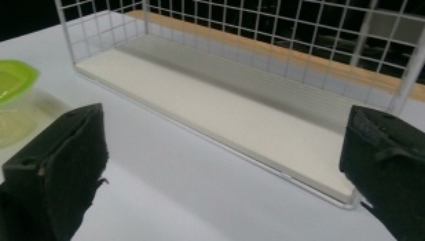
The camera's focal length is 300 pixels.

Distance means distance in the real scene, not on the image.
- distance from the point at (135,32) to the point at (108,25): 77 millimeters.
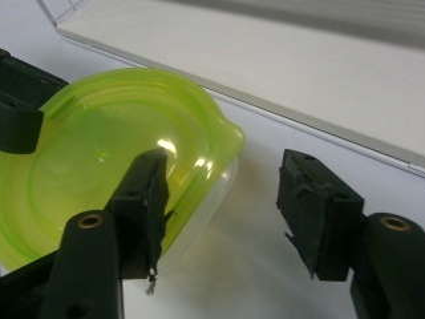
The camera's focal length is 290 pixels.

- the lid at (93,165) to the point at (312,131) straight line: 130 millimeters.
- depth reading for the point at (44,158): 110 millimeters.
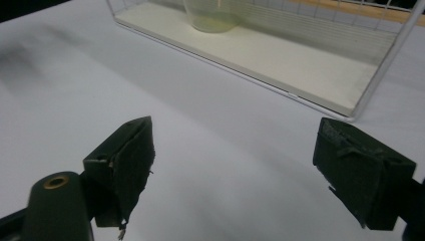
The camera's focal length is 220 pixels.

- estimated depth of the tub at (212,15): 281 millimeters.
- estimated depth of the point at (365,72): 220 millimeters.
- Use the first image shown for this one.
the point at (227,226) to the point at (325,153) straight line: 122 millimeters.
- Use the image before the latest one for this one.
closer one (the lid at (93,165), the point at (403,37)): The lid at (93,165).
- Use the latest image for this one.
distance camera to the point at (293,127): 200 millimeters.
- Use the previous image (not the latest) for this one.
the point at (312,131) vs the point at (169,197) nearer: The point at (169,197).
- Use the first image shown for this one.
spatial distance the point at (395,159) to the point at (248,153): 235 millimeters.
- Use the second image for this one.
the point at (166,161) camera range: 95 millimeters.
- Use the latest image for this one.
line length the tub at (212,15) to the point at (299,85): 147 millimeters.
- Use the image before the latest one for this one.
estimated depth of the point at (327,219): 76 millimeters.
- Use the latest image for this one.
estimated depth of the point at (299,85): 217 millimeters.
